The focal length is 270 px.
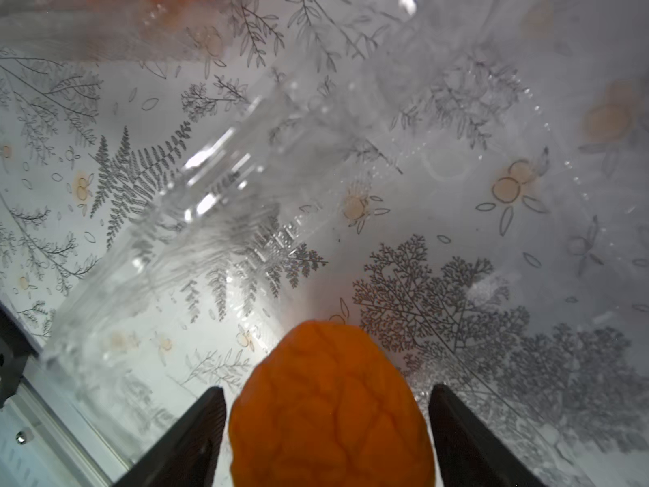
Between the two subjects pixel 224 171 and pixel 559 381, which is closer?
pixel 559 381

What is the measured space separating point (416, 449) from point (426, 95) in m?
0.118

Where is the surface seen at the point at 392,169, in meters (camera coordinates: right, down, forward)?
(0.030, -0.030, 0.120)

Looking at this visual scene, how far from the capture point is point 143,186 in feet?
0.528

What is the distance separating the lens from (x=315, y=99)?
12.7 centimetres

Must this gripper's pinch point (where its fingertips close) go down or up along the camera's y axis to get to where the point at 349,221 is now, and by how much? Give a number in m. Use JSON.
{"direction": "up", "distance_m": 0.061}

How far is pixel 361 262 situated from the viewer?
0.419 feet

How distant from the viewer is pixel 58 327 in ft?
0.642

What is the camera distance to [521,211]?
0.108m

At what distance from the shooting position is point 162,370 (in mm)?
171

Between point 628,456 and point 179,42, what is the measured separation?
0.265 meters

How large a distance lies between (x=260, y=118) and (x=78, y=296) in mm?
173

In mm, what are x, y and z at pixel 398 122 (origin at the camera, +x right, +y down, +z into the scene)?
(32, -48, 118)

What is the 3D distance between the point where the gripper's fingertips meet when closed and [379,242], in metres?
0.065

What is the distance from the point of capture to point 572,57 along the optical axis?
99 millimetres

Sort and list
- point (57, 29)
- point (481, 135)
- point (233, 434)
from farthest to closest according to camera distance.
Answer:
1. point (57, 29)
2. point (481, 135)
3. point (233, 434)

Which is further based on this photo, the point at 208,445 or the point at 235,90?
the point at 235,90

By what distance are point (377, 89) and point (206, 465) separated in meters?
0.144

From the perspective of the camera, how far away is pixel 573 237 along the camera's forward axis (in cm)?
10.4

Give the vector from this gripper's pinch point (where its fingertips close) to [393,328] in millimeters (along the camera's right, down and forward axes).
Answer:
(32, -14, 32)

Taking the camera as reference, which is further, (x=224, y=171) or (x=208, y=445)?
(x=224, y=171)

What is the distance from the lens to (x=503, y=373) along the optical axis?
115 mm

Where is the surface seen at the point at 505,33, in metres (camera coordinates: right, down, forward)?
(0.068, -0.074, 0.104)

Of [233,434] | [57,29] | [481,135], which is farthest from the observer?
[57,29]

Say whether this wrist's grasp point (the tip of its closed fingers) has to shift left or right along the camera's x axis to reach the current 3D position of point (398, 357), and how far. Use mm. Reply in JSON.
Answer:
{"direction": "right", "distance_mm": 34}

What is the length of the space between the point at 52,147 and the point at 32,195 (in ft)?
0.126

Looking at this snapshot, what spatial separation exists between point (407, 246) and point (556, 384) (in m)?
0.077
